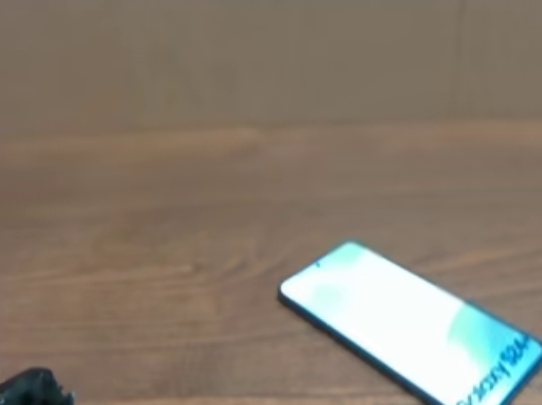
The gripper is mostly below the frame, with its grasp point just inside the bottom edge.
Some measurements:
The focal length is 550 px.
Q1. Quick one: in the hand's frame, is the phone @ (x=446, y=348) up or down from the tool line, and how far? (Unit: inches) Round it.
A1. Shift 5 inches down.

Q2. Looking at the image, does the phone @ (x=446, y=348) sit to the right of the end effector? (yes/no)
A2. Yes.

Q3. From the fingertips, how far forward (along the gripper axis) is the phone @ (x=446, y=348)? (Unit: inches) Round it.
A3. 7 inches ahead.

